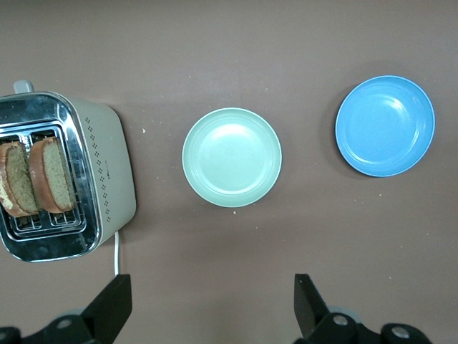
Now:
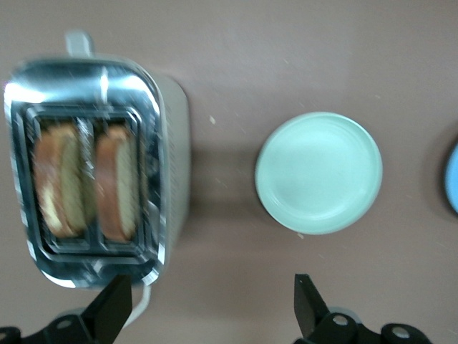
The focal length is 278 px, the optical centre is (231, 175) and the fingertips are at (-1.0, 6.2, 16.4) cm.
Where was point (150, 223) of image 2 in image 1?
[82, 200]
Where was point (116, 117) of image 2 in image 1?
[46, 129]
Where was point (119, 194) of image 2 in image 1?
[50, 178]
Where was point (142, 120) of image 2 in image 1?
[64, 128]
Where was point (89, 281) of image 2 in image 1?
[46, 253]
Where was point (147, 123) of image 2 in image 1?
[67, 130]
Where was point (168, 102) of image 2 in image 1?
[86, 116]
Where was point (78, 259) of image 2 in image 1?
[35, 237]
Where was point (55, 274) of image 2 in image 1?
[20, 252]
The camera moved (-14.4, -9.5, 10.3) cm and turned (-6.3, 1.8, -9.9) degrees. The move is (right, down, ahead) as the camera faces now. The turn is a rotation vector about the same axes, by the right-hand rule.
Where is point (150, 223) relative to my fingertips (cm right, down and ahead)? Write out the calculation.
Same point in image 1: (82, 200)
Lens distortion: small
Without the rotation = (82, 200) rotated by (6.3, -1.8, 9.9) degrees = (71, 142)
Shift in y = 142 − 223 = -81 px
Pixels from centre = 142 − 175 = -33 px
Depth = (focal length × move down − pixels from centre × move ahead) ÷ shift = (278 × (-9.5) − (-33) × 10.3) ÷ (-81) = (-2641 − (-339.9)) ÷ (-81) = -2301.1 ÷ (-81) = 28.4 cm
Right of the camera = (x − centre x) × depth ÷ focal length = (150 − 231) × 28.4 ÷ 278 = -8.3 cm
Down from the camera = (y − centre y) × depth ÷ focal length = (223 − 175) × 28.4 ÷ 278 = 4.9 cm
Offset = (right, down, depth) − fingertips = (-8.3, 4.9, 28.4) − (-1.0, 6.2, 16.4) = (-7.3, -1.3, 12.0) cm
Is that point where the fingertips would close? no
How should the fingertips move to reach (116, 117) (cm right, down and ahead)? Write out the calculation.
Same point in image 1: (46, 129)
Lens distortion: small
Without the rotation = (46, 129) rotated by (6.3, -1.8, 9.9) degrees = (41, 62)
Shift in x = 41 − 116 = -75 px
Pixels from centre = 41 − 231 = -190 px
Depth = (focal length × move right − pixels from centre × move ahead) ÷ shift = (278 × (-14.4) − (-190) × 10.3) ÷ (-75) = (-4003.2 − (-1957)) ÷ (-75) = -2046.2 ÷ (-75) = 27.3 cm
Right of the camera = (x − centre x) × depth ÷ focal length = (116 − 231) × 27.3 ÷ 278 = -11.3 cm
Down from the camera = (y − centre y) × depth ÷ focal length = (117 − 175) × 27.3 ÷ 278 = -5.7 cm
Offset = (right, down, depth) − fingertips = (-11.3, -5.7, 27.3) − (-1.0, 6.2, 16.4) = (-10.3, -11.9, 10.9) cm
Is that point where the fingertips would close? no
